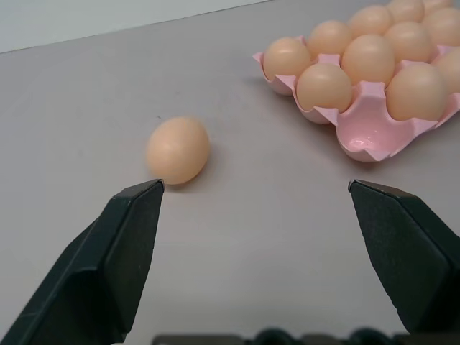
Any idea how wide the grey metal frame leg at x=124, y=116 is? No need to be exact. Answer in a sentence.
I'd need a view that shows the grey metal frame leg, and this one doesn't.
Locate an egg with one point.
x=178, y=149
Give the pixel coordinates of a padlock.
I don't see a padlock.
